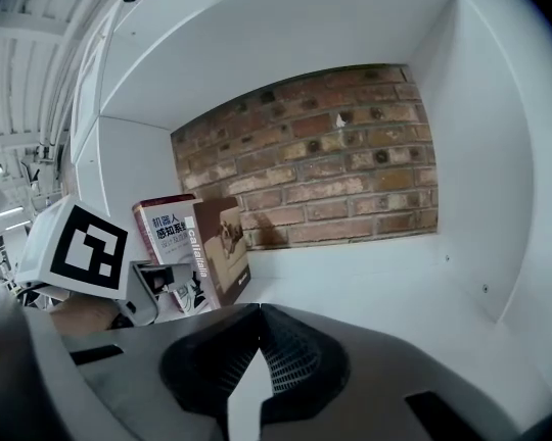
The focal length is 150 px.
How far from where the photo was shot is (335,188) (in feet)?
1.329

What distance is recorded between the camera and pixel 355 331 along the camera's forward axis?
65 mm

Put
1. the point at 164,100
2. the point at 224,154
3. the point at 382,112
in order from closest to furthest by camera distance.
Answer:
the point at 164,100, the point at 382,112, the point at 224,154

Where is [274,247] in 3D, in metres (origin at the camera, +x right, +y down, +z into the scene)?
(-0.004, 0.086, 0.484)

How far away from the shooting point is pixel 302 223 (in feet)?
1.470

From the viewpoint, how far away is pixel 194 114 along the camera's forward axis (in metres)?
0.368

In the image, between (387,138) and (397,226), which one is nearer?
(387,138)

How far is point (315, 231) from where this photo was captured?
1.453 feet

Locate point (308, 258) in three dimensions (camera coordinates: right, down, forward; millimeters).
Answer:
(85, 99, 393)

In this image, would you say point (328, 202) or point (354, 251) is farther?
point (328, 202)

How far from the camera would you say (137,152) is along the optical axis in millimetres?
289

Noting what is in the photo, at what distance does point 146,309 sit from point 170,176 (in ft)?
1.374

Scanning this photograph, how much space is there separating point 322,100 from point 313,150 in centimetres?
14.4

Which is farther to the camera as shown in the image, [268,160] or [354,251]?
[268,160]

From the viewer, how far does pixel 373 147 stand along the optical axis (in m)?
0.358

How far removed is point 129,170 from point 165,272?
314mm

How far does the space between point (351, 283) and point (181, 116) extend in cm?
63.2

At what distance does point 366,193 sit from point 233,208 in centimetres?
34.9

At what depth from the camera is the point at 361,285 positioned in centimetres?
31.7

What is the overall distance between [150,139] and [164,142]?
0.157 feet

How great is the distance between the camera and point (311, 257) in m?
0.390

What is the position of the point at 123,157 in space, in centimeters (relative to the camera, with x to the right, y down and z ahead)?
(-35.2, -15.6, 25.1)

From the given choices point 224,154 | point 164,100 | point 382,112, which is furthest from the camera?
point 224,154
